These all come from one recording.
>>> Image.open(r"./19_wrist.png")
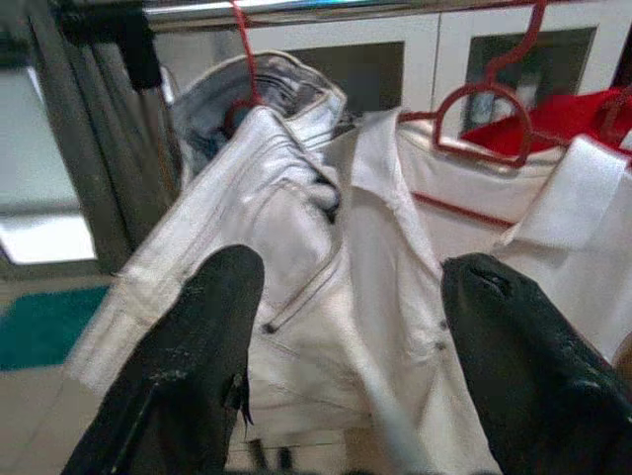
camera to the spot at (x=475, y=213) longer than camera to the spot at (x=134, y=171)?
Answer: no
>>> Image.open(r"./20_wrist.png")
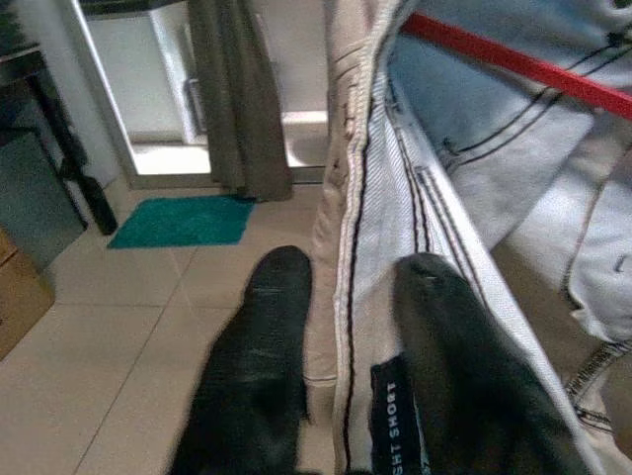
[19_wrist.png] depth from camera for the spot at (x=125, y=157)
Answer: about 103.6 cm
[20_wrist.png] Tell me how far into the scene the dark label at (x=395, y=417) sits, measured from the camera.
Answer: about 8.3 cm
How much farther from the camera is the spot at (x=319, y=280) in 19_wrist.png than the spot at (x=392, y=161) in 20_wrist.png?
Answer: 11.4 cm
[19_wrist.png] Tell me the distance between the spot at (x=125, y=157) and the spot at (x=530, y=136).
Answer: about 99.8 cm
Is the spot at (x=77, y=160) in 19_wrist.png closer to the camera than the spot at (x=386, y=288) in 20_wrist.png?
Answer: no
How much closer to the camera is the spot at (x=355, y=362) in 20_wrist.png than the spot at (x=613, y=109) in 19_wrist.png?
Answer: 24.8 cm
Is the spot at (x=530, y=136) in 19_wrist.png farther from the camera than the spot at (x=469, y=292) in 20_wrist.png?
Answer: yes
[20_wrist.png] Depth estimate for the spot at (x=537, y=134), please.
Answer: about 14.1 cm
